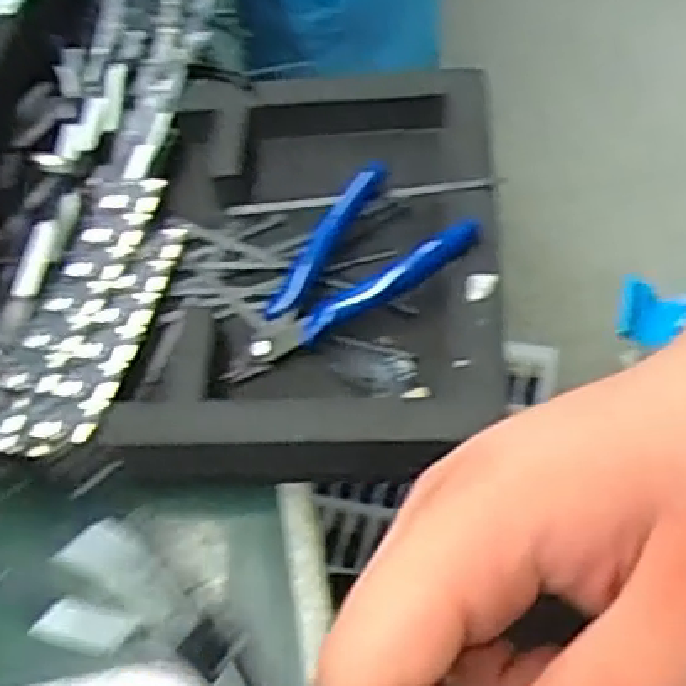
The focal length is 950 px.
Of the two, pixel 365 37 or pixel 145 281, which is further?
pixel 365 37

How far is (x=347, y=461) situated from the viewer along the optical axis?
37.3cm

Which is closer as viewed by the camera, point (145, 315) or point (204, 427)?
point (204, 427)

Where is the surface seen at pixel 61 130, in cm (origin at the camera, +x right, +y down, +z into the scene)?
(-13.9, -10.5, 46.9)

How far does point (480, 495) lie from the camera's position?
18.6 cm

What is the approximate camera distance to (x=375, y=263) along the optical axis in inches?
17.36

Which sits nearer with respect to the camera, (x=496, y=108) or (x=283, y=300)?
(x=283, y=300)

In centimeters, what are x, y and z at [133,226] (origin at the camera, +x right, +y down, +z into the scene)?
(-9.9, -5.5, 44.7)

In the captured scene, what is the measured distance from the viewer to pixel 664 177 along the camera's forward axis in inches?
59.50

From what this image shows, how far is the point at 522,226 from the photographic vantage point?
142.5 cm

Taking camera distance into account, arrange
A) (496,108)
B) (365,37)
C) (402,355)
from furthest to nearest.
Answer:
(496,108), (365,37), (402,355)

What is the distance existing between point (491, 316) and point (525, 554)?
0.22 metres

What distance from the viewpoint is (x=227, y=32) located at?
57.7 centimetres

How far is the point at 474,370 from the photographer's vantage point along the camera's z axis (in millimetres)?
378

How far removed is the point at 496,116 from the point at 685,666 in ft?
4.37

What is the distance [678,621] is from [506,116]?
1.33 meters

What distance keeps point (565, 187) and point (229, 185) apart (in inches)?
43.11

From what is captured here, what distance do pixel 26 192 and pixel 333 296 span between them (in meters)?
0.17

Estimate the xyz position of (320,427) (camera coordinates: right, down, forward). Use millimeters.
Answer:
(-9, 33, 365)

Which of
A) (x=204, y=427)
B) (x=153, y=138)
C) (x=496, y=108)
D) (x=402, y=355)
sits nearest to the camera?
(x=204, y=427)

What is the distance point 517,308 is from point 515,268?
0.07 metres

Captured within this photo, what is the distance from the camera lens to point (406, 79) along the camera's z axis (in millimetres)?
477

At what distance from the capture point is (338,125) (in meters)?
0.49
